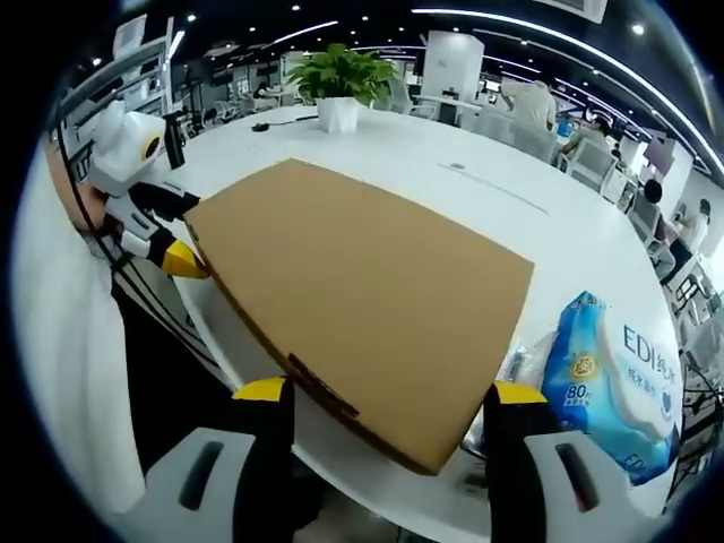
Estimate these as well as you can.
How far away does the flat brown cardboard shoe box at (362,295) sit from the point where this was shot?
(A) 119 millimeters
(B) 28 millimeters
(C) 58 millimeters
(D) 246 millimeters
(A) 119 millimeters
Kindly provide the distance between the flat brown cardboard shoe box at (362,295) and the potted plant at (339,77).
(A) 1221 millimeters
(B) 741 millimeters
(B) 741 millimeters
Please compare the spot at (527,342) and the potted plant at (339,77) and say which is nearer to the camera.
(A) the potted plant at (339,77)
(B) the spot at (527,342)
(B) the spot at (527,342)
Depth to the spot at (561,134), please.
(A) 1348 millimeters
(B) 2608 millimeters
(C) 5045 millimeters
(B) 2608 millimeters
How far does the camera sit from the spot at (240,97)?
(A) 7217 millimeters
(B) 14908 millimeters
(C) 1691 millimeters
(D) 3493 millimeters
(D) 3493 millimeters
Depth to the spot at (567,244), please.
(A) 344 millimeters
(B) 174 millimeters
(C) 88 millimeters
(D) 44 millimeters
(A) 344 millimeters
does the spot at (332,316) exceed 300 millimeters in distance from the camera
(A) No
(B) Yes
(A) No
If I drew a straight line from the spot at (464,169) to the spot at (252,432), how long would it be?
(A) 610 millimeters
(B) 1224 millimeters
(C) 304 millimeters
(A) 610 millimeters
